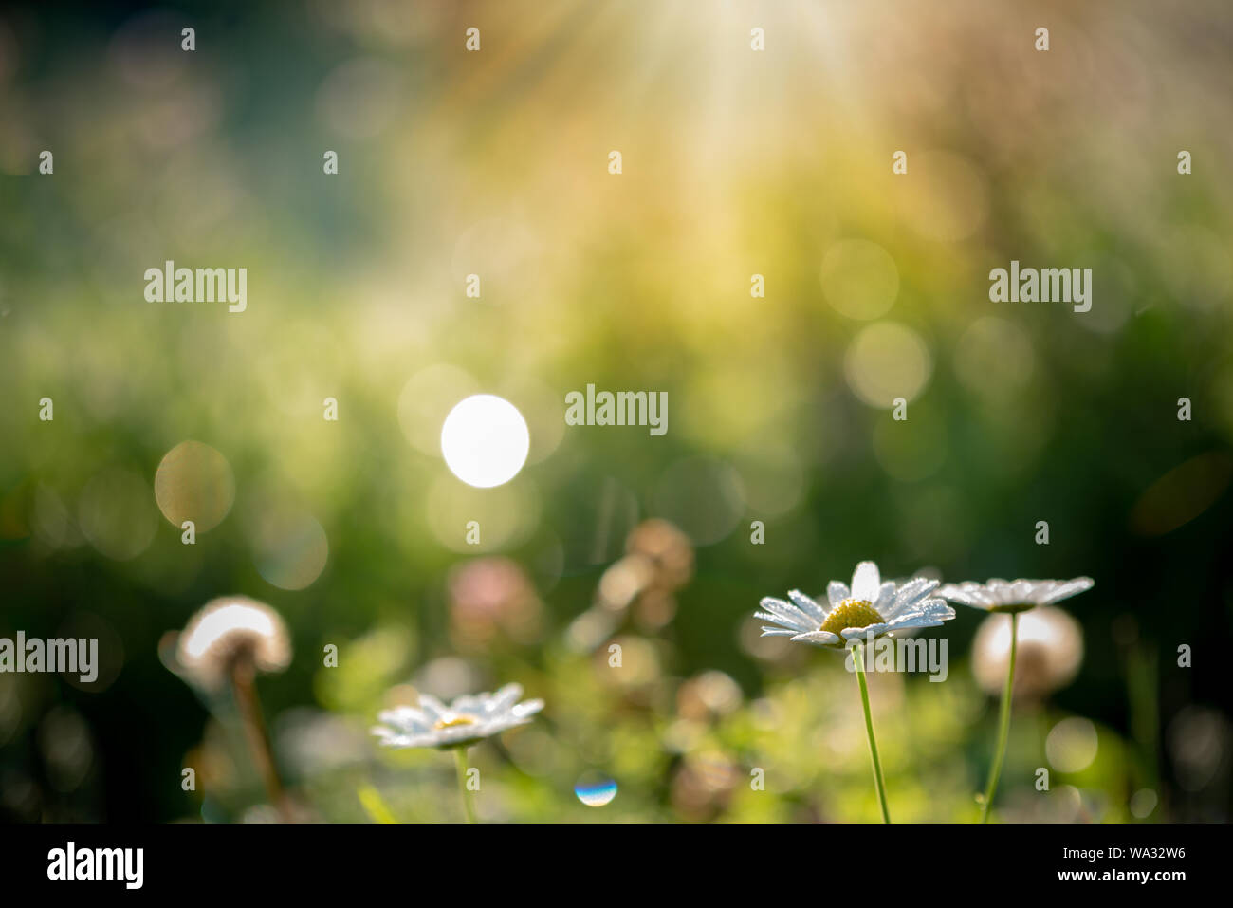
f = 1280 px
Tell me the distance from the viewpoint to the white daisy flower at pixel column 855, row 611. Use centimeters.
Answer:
28.8
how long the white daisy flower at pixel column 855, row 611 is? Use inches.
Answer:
1.7
